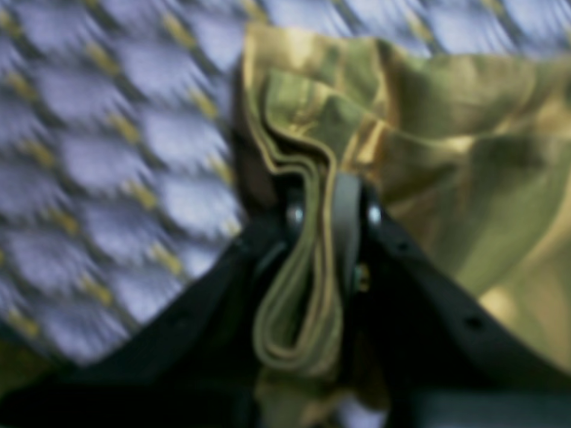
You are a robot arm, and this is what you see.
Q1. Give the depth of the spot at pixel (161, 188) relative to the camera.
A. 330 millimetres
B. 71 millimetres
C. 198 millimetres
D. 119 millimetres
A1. D.

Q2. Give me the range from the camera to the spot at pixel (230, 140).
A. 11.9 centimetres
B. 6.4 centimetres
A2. A.

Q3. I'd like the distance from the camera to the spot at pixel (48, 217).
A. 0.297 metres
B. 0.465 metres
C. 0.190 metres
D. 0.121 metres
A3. D.

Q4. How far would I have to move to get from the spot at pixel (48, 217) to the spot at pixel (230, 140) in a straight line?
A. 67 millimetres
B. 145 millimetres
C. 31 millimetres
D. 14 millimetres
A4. A.

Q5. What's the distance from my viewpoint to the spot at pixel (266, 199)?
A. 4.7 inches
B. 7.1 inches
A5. A.

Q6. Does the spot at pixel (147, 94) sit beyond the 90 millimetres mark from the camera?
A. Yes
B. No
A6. A.

